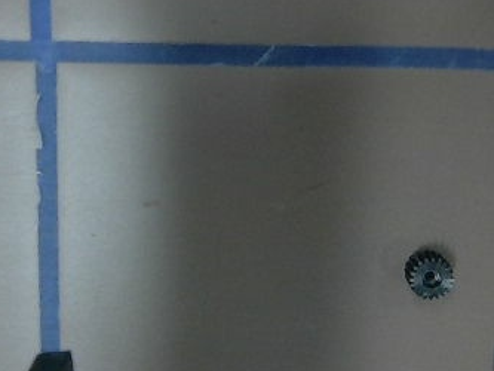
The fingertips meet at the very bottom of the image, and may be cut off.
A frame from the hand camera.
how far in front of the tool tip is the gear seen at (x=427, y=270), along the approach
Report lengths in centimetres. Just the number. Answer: 17
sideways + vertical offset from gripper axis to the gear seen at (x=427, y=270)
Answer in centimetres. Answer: right by 8, then down by 4
